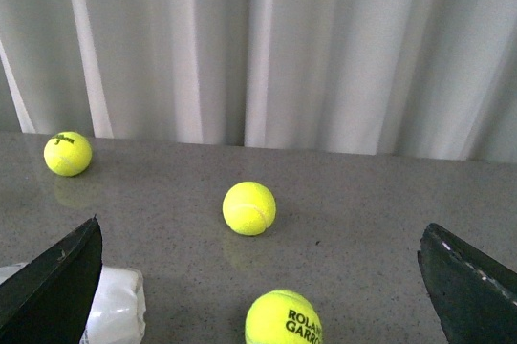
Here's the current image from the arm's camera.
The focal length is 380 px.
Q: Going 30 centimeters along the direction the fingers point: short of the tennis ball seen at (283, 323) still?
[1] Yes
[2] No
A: [2] No
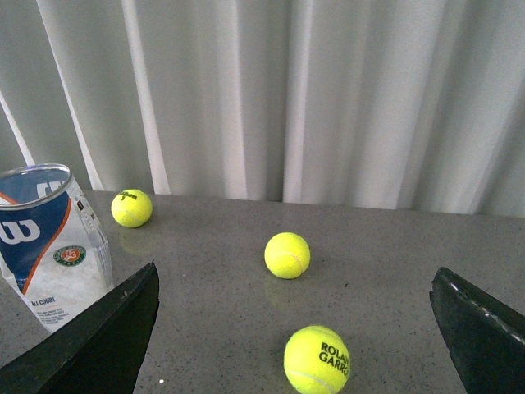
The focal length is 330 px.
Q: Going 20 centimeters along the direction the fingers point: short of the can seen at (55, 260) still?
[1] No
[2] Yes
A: [1] No
